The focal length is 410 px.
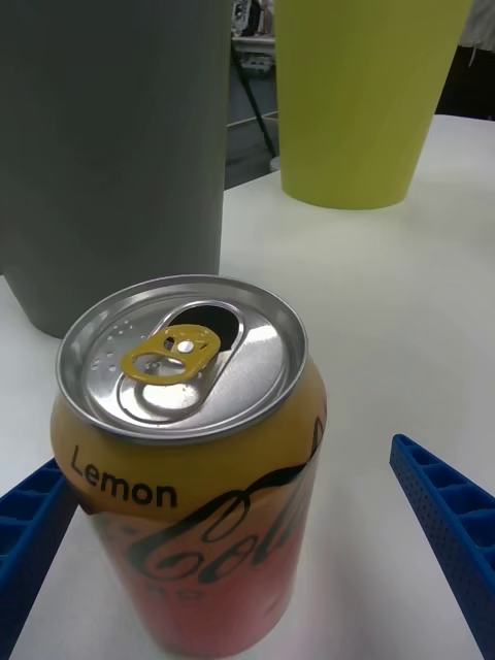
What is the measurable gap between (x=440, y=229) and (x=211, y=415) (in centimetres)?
42.6

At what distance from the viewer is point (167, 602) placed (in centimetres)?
10.8

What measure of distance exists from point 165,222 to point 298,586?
201 mm

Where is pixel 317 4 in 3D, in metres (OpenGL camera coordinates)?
(0.061, 0.281, -0.344)

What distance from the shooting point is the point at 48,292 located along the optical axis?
0.263 meters

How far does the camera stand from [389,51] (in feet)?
1.168

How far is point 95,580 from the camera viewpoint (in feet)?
0.550

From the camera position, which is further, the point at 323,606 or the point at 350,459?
the point at 350,459

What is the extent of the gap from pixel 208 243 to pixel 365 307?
0.131 metres

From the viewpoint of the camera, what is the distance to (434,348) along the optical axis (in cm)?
28.0

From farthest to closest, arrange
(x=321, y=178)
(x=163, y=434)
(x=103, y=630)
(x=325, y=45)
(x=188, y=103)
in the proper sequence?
(x=321, y=178) > (x=325, y=45) > (x=188, y=103) > (x=103, y=630) > (x=163, y=434)

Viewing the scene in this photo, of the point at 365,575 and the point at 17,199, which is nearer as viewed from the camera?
the point at 365,575

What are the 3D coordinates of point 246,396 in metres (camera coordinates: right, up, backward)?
(0.000, -0.013, -0.084)

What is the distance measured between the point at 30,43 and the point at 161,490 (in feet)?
0.623

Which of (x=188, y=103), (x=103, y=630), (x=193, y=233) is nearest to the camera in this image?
(x=103, y=630)

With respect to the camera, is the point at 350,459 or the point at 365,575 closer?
the point at 365,575

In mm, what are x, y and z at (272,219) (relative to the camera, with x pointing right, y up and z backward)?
(30, 126, -452)

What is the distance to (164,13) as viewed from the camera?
0.179 metres

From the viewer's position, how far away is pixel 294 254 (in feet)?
1.275

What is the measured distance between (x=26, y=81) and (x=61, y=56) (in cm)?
2.0

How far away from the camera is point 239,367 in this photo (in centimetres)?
9.1

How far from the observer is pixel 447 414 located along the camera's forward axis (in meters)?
0.235

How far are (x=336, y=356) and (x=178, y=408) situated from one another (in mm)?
207
